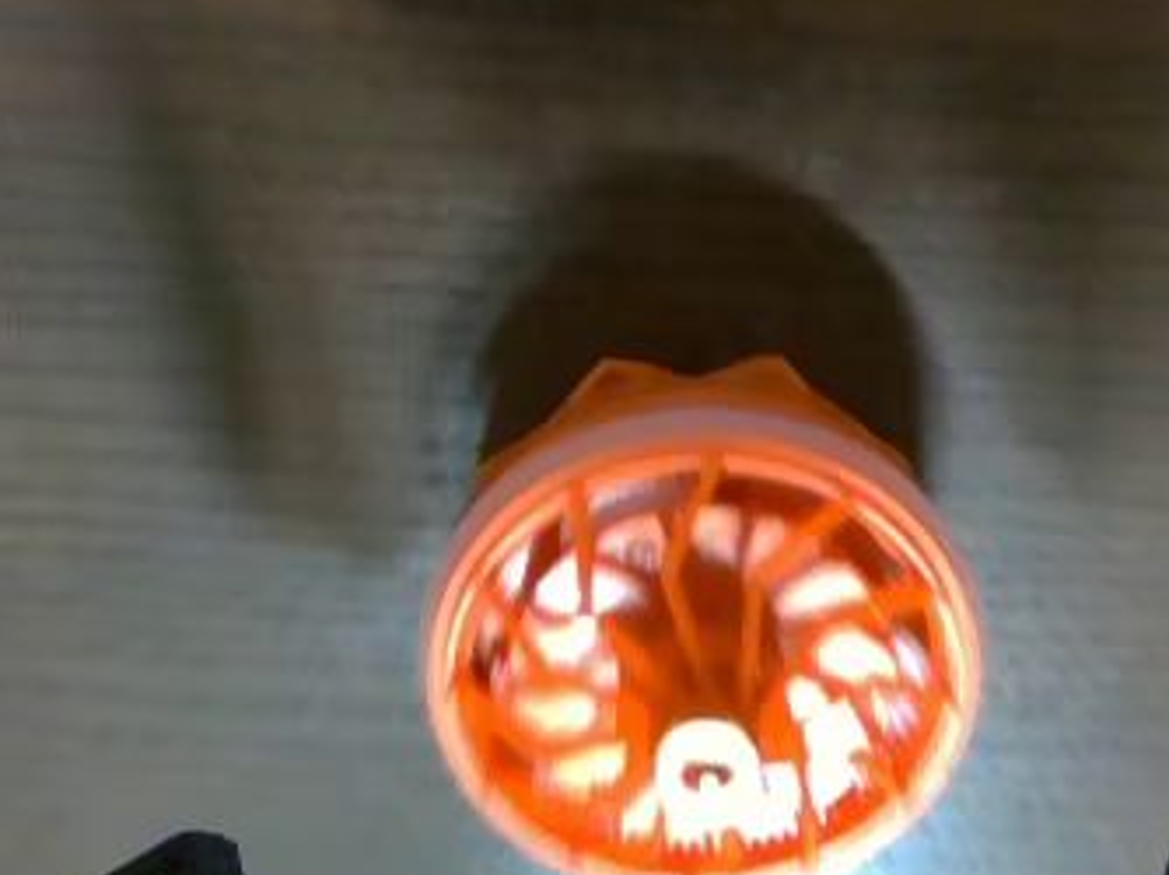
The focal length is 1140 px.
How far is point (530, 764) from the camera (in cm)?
10.6
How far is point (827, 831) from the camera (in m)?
0.11
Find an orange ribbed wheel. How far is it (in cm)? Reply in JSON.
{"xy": [708, 638], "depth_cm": 9.9}
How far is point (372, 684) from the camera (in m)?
0.13
